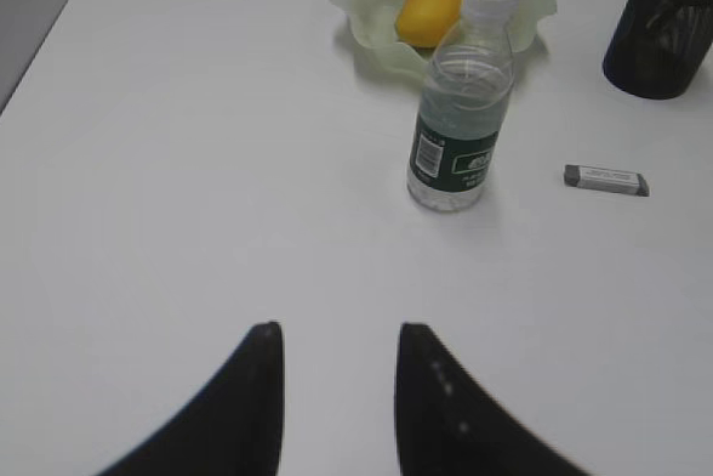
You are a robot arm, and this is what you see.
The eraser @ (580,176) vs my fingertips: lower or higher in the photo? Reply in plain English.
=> In the photo, the eraser @ (580,176) appears higher than the fingertips.
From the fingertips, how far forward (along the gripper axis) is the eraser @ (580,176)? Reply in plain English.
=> The approach-axis offset between the TCP and the eraser @ (580,176) is 34.7 centimeters.
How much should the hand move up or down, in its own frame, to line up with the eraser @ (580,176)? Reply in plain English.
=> In the end effector's frame, the vertical correction needed to align with the eraser @ (580,176) is 7.0 centimeters down.
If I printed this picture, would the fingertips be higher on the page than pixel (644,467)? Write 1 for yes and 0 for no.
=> 1.
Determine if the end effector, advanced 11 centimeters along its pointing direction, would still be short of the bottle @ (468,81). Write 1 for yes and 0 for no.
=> 1
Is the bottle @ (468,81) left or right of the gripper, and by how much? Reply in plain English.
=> For the fingers to line up with the bottle @ (468,81), the hand should shift 8.5 centimeters to the right.
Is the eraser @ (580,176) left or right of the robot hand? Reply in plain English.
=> Aligning the TCP with the eraser @ (580,176) requires a shift to the right.
